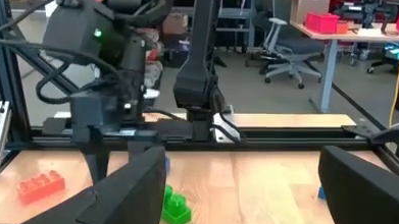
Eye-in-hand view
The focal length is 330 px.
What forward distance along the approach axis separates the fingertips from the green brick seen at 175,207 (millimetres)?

approximately 287 mm

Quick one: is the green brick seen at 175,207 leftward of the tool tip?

yes

